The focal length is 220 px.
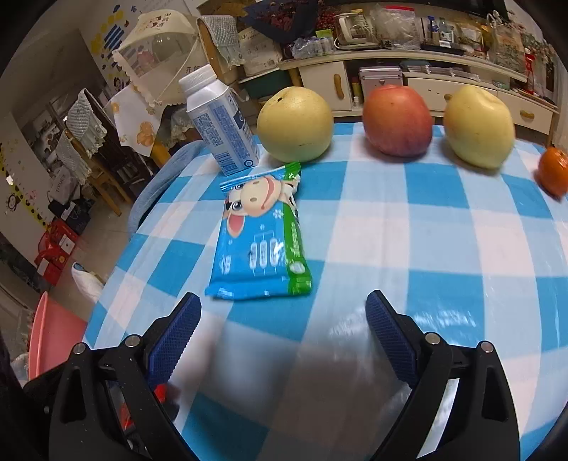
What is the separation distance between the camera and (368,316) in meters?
0.109

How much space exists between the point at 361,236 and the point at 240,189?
100 millimetres

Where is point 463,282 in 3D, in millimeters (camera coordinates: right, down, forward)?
(110, 30, 100)

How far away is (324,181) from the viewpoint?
0.635ft

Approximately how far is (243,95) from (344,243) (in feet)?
4.549

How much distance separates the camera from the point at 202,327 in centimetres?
14.0

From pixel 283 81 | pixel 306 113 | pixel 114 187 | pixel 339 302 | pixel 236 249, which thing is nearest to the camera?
pixel 339 302

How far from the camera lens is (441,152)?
0.560 feet

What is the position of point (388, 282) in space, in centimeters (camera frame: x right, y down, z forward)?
(6.2, 2.9, 12.0)

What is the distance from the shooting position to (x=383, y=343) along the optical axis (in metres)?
0.087

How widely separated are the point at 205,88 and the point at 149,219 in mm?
193

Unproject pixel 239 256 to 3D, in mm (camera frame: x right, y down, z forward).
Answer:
(-31, 14, 145)

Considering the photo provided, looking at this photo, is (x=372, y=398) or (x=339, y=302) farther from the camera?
(x=339, y=302)

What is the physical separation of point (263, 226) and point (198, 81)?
0.168 m

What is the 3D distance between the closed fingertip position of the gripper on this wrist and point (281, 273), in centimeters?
1.4

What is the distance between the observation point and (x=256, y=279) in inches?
5.41

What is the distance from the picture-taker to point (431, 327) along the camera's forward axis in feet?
0.308

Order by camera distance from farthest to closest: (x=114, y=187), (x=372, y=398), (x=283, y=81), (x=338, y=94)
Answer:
(x=114, y=187), (x=283, y=81), (x=338, y=94), (x=372, y=398)

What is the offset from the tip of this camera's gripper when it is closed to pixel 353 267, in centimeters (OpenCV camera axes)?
(4.2, -1.6, 0.5)

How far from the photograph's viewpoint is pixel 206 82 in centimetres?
17.2

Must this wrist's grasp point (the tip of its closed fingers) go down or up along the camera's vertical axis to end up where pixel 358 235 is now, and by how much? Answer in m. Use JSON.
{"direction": "up", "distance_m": 0.036}

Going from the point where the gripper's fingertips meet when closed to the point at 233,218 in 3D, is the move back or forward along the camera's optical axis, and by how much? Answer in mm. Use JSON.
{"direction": "forward", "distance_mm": 31}

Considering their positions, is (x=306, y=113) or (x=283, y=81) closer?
(x=306, y=113)

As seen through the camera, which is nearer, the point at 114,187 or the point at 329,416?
the point at 329,416

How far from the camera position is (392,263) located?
126 millimetres

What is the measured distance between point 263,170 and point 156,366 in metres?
0.219

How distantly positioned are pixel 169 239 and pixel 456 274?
262 mm
